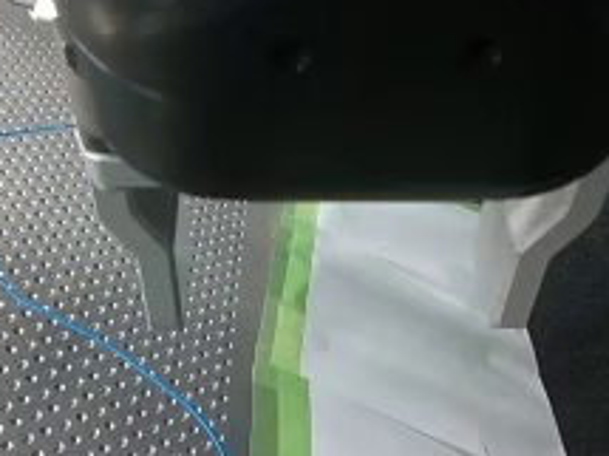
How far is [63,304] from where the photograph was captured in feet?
2.145

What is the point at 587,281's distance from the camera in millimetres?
942

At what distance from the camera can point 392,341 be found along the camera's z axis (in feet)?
2.677

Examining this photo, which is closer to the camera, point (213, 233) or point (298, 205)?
point (213, 233)

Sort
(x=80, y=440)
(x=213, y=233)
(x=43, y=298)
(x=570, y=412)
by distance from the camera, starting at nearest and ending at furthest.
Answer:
(x=80, y=440) < (x=43, y=298) < (x=213, y=233) < (x=570, y=412)

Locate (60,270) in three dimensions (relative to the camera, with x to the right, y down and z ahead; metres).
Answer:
(-0.195, 0.034, 0.683)

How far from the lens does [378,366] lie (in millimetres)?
775

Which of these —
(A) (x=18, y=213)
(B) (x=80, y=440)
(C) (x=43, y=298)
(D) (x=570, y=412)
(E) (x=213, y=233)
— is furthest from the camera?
(D) (x=570, y=412)

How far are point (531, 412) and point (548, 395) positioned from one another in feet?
0.216

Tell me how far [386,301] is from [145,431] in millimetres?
340

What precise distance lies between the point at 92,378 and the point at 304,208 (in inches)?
14.83

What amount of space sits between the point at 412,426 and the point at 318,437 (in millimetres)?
105

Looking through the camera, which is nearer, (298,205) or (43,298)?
(43,298)

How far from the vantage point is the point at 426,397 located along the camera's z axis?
776 millimetres

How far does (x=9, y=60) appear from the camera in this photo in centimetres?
89.3

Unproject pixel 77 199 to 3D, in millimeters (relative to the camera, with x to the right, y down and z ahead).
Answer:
(-202, -25, 763)

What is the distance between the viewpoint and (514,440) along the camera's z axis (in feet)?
2.610

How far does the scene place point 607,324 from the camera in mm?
888

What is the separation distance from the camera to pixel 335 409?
0.702m

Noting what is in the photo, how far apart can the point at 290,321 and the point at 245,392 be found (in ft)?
0.361

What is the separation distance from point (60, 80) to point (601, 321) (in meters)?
0.617

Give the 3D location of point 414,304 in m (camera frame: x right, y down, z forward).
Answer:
(0.113, 0.079, 0.885)

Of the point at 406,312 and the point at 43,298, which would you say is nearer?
the point at 43,298
